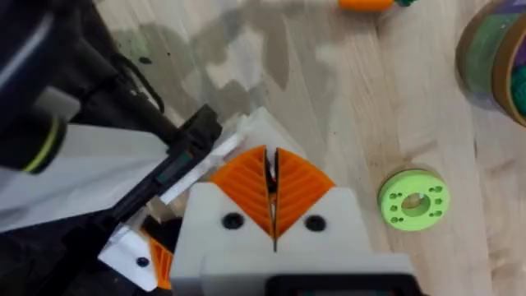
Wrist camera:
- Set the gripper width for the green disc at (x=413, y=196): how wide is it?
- About 8.8 cm.
